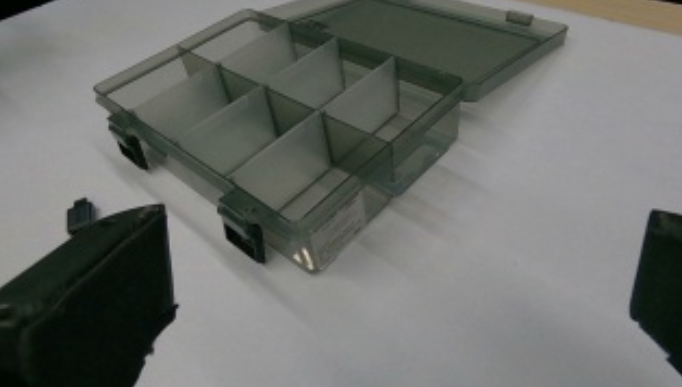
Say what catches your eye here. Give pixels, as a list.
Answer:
- box (287, 125)

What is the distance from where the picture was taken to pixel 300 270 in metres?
0.232

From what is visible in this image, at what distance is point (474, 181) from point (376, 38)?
169 mm

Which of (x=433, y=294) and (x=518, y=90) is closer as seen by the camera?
(x=433, y=294)

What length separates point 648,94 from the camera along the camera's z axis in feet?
0.921

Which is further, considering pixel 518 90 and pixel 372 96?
pixel 518 90

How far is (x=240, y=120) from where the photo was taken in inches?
10.94

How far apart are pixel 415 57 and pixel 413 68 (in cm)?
7.5

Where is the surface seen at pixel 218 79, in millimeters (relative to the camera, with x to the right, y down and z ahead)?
(-81, -75, 311)

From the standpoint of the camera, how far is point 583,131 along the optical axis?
0.270 meters

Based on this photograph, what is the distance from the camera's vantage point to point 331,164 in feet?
0.913

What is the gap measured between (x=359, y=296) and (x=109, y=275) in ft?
0.513

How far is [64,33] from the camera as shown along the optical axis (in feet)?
1.622

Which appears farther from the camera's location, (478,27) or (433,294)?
(478,27)

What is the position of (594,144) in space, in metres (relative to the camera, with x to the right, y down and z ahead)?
(0.143, -0.028, 0.261)

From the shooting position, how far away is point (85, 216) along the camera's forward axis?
0.908ft

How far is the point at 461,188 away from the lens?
254 millimetres

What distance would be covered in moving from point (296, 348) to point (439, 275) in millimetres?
72
